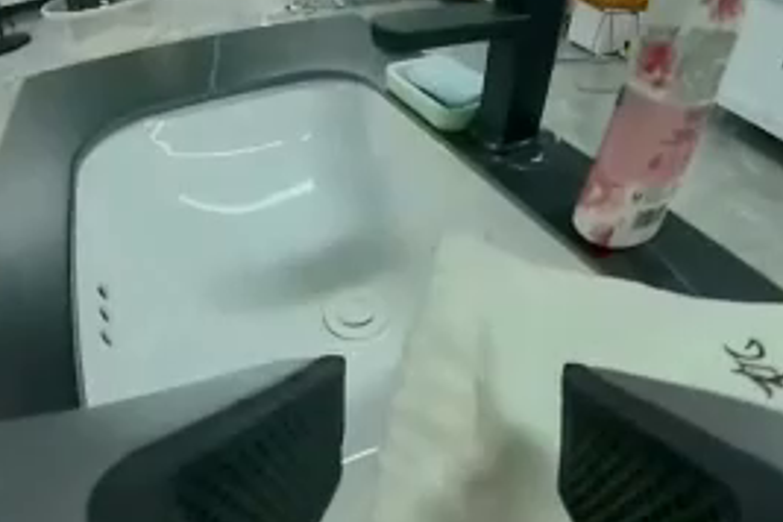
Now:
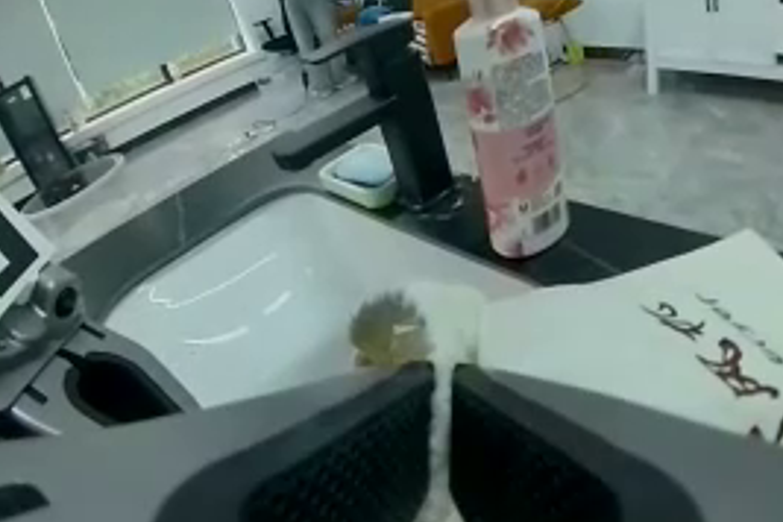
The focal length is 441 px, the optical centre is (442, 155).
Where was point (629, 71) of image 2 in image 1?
hidden
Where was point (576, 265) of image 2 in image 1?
[655, 273]
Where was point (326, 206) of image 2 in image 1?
[381, 107]
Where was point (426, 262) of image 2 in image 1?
[479, 209]
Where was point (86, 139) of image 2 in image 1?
out of view
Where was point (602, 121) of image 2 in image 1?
hidden
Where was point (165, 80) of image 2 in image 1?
out of view
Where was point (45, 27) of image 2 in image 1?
out of view
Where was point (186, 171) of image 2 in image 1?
[215, 23]
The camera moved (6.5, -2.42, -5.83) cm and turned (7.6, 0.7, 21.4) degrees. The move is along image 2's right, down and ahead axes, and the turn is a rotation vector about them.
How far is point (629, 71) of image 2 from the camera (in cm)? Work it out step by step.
In image 1: hidden, so can't triangulate
Depth by eye ≈ 253.7 cm
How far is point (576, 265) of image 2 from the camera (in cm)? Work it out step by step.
In image 1: (655, 273)
Lens distortion: too large to triangulate
Depth by eye ≈ 32.0 cm
